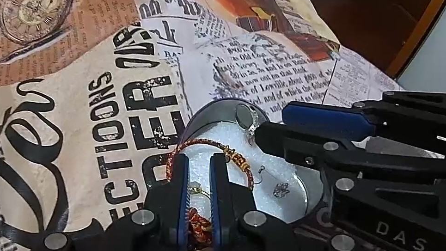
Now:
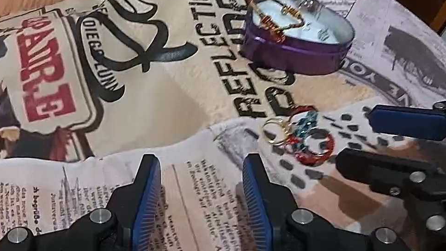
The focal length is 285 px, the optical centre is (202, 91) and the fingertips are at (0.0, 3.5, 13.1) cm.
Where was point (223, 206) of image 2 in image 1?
out of view
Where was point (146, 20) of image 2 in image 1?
[50, 162]
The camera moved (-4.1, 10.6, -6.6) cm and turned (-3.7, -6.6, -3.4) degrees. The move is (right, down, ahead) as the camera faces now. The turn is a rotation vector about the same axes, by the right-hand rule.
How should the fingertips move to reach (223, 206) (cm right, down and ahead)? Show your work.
In image 1: out of view, so can't triangulate
Depth by eye ~ 13.8 cm
Right of the camera ~ 1.1 cm
Down from the camera ~ 5.9 cm
Offset = (right, down, depth) - fingertips = (1.1, 5.9, 13.8) - (0.0, 3.5, 13.1) = (1.1, 2.4, 0.7) cm
Between the fingers? no
